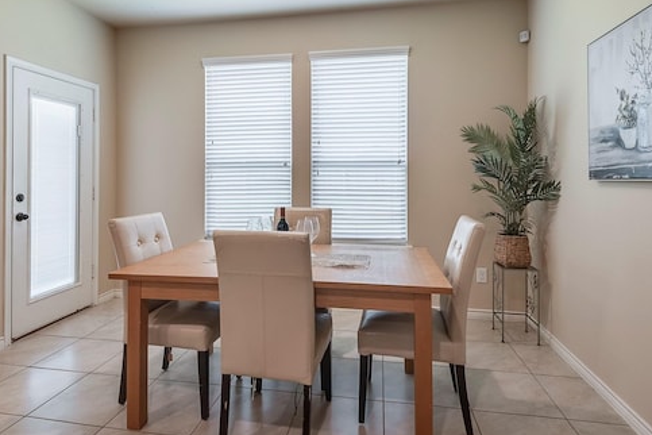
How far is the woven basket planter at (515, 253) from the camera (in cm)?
286.7
